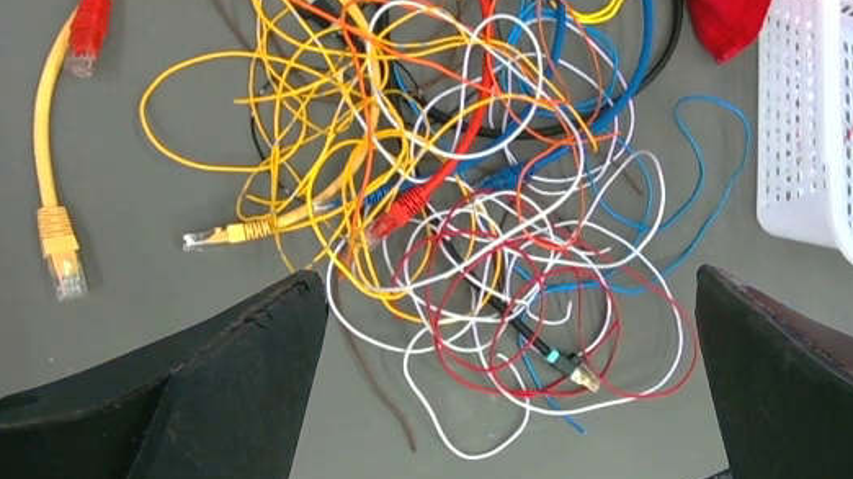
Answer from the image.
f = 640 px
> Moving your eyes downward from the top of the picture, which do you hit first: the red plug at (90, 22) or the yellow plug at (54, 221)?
the red plug
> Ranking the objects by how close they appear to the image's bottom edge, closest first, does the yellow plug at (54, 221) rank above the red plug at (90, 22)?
yes
